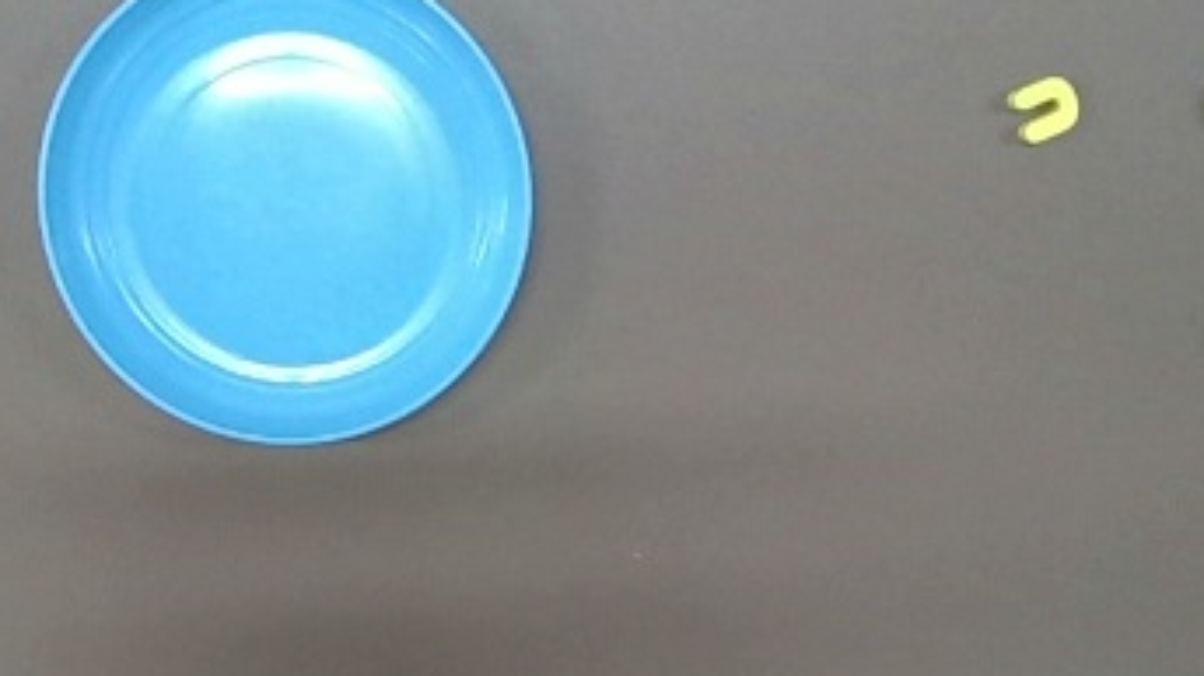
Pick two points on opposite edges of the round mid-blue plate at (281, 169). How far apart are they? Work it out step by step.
Actual span ≈ 19.6 cm
Edges: (43, 196), (530, 196)
Apparent span = 530 - 43 = 487 px
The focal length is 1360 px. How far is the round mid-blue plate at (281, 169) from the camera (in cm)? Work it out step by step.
Distance = focal length * actual span / apparent span = 1360 * 19.6 / 487 = 54.7 cm
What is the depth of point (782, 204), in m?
0.567
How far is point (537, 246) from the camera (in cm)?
57.1
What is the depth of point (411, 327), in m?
0.570
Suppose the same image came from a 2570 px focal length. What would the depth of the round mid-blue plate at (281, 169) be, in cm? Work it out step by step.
Distance = focal length * actual span / apparent span = 2570 * 19.6 / 487 = 103.4 cm
